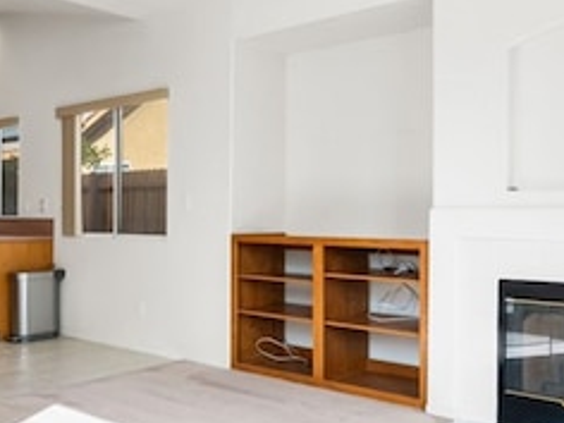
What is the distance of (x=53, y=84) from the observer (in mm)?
6672

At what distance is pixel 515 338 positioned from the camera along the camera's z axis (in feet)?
12.6

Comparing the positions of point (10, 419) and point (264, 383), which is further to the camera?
point (264, 383)

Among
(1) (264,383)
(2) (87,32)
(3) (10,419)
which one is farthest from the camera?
(2) (87,32)

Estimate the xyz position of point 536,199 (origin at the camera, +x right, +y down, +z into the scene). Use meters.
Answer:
(1.32, -0.06, 3.76)

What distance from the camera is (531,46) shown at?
3.85 meters

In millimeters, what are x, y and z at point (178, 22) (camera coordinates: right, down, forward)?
(-840, -1500, 5591)

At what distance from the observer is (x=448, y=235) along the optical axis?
13.2 feet

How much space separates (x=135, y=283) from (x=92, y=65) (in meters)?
2.01

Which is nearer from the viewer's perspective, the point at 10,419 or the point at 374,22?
the point at 10,419

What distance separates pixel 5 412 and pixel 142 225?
240 centimetres

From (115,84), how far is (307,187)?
197 centimetres

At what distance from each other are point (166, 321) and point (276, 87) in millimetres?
2060

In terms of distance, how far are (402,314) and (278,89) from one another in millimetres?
1975

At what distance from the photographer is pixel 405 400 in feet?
13.9

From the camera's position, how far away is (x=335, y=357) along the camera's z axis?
4.72 metres

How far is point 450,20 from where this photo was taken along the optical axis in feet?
13.3

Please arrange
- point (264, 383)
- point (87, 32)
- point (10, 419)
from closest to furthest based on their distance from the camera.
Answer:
point (10, 419) → point (264, 383) → point (87, 32)

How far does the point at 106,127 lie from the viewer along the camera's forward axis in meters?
6.35

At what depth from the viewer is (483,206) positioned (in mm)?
3922

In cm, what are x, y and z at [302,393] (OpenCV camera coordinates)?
(12, 115, 448)

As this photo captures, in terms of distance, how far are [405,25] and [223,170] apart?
5.38 ft
